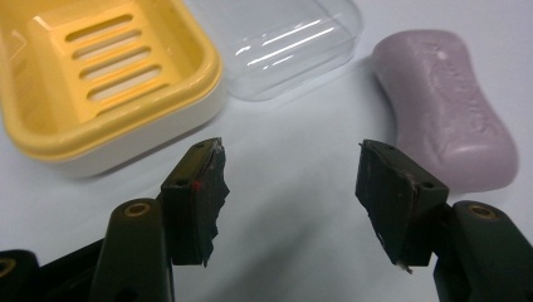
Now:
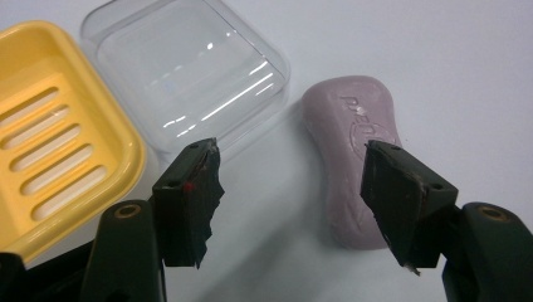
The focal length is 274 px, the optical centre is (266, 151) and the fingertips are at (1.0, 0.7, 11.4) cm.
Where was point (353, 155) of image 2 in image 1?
[434, 93]
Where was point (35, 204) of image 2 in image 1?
[100, 109]
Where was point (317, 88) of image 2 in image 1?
[394, 37]
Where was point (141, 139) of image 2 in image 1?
[219, 52]
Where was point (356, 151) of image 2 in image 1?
[437, 90]
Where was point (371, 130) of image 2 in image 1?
[453, 73]
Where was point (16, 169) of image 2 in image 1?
[86, 78]
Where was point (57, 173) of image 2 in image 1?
[123, 86]
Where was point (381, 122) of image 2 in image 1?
[463, 68]
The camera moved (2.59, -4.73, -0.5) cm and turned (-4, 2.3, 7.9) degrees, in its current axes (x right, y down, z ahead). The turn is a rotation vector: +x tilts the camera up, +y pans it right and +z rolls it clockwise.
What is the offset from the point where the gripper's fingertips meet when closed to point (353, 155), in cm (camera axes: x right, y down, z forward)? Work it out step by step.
Match in image 1: (434, 93)
Lens distortion: small
With the camera's turn undone = (434, 93) rotated by (4, -2.3, -7.9) degrees = (412, 52)
Shift in y = 52 - 155 = -103 px
Pixels from centre = 52 - 151 = -99 px
Depth = (focal length × move down - pixels from centre × move ahead) / shift = (274 × (-4.73) - (-99) × (-0.5)) / (-103) = (-1296.02 - 49.5) / (-103) = -1345.52 / (-103) = 13.1 cm
Right of the camera = (x - centre x) × depth / focal length = (353 - 266) × 13.1 / 274 = 4.2 cm
Down from the camera = (y - centre y) × depth / focal length = (155 - 151) × 13.1 / 274 = 0.2 cm
Offset = (right, down, depth) - fingertips = (4.2, 0.2, 13.1) - (1.0, 0.7, 11.4) = (3.2, -0.5, 1.7) cm
If I closed now, would that point be between the fingertips? no
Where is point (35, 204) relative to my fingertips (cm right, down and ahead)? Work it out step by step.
Match in image 1: (100, 109)
Lens distortion: small
With the camera's turn undone = (100, 109) rotated by (4, -2.3, -7.9) degrees = (77, 113)
Shift in y = 113 - 204 = -91 px
Pixels from centre = 113 - 151 = -38 px
Depth = (focal length × move down - pixels from centre × move ahead) / shift = (274 × (-4.73) - (-38) × (-0.5)) / (-91) = (-1296.02 - 19) / (-91) = -1315.02 / (-91) = 14.5 cm
Right of the camera ≈ -12.4 cm
Down from the camera ≈ 2.8 cm
Offset = (right, down, depth) - fingertips = (-12.4, 2.8, 14.5) - (1.0, 0.7, 11.4) = (-13.4, 2.1, 3.1) cm
If I closed now, would that point be between the fingertips? no
